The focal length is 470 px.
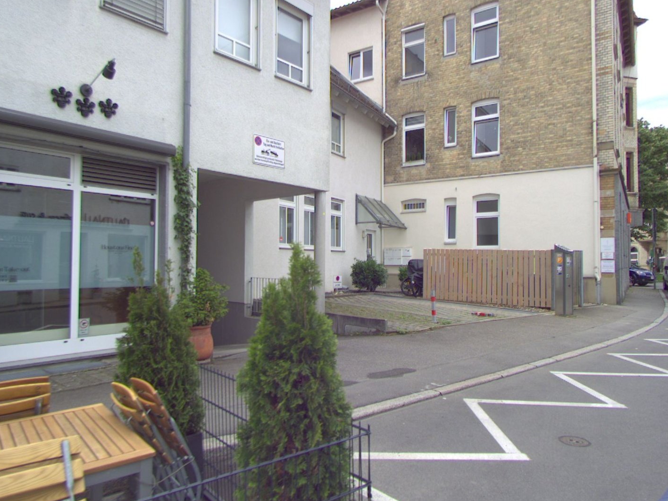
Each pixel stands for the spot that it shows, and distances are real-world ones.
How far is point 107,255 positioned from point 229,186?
17.8 ft

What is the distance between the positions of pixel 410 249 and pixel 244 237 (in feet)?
28.8

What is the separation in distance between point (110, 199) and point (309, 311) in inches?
187

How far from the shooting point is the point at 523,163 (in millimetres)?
16423

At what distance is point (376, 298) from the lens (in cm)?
1421

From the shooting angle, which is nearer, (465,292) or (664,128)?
(465,292)

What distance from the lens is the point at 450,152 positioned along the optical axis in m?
17.8

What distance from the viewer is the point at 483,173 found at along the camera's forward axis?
17064mm

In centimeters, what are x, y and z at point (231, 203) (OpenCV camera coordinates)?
(-259, -115, 1176)

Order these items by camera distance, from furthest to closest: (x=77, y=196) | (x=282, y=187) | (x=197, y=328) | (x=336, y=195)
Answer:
(x=336, y=195) > (x=197, y=328) > (x=282, y=187) > (x=77, y=196)

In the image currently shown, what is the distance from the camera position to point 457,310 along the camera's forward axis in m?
11.9

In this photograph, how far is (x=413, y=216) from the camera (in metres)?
18.5

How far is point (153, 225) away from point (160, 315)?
4.47ft

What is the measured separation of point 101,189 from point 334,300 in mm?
7519

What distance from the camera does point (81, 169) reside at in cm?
639

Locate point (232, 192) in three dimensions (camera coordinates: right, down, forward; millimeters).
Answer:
(-2571, -1403, 11734)

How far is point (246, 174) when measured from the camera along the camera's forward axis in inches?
326

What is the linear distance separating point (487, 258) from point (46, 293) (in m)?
11.0

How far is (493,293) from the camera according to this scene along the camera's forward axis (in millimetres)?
13505

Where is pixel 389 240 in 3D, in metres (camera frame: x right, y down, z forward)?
(2.26, -0.40, 19.05)

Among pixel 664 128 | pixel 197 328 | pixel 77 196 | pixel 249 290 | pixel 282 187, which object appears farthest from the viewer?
pixel 664 128

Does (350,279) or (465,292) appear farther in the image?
(350,279)

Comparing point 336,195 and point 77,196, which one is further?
point 336,195
